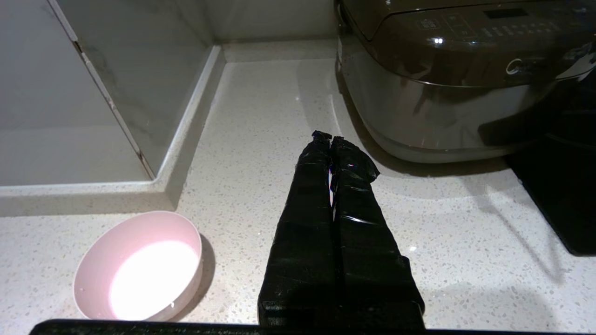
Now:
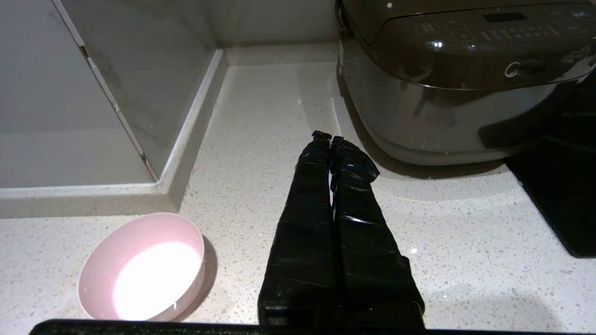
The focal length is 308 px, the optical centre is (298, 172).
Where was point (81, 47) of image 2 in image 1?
[74, 42]
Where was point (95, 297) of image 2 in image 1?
[91, 297]
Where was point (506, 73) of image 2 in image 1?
[508, 70]
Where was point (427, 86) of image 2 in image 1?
[427, 83]
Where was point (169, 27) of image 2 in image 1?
[166, 22]
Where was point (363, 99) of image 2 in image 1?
[363, 96]
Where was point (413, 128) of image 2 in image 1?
[413, 126]
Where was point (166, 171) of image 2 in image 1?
[163, 169]
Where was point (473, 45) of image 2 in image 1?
[474, 42]
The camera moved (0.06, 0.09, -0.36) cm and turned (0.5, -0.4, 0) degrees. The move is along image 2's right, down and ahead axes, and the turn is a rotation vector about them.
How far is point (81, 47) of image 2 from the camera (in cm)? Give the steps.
Same point in image 1: (74, 42)
Lens distortion: small
Without the rotation = (74, 42) rotated by (-0.5, 0.4, 0) degrees = (78, 46)
Parallax in x = 78 - 81 = -3 px, too small to triangulate
Estimated depth ~ 23.6 cm
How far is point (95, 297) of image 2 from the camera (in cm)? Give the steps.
Same point in image 1: (91, 297)
Lens distortion: small
Without the rotation = (91, 297) rotated by (-0.5, 0.4, 0) degrees = (93, 300)
Parallax in y = 300 - 297 = 3 px, too small to triangulate
Estimated depth ~ 28.7 cm
